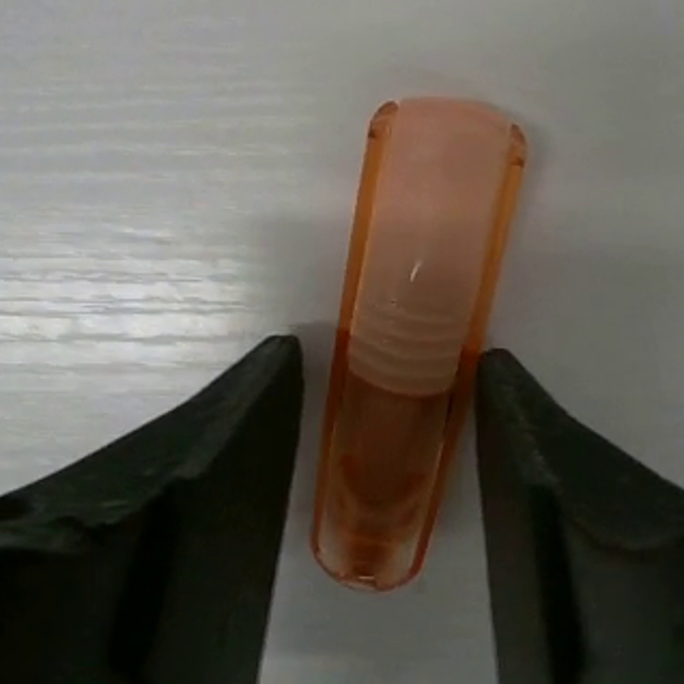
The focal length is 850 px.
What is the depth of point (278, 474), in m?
0.13
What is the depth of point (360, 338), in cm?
14.1
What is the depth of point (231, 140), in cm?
15.0
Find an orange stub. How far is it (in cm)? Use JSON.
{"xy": [444, 160], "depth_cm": 13.7}
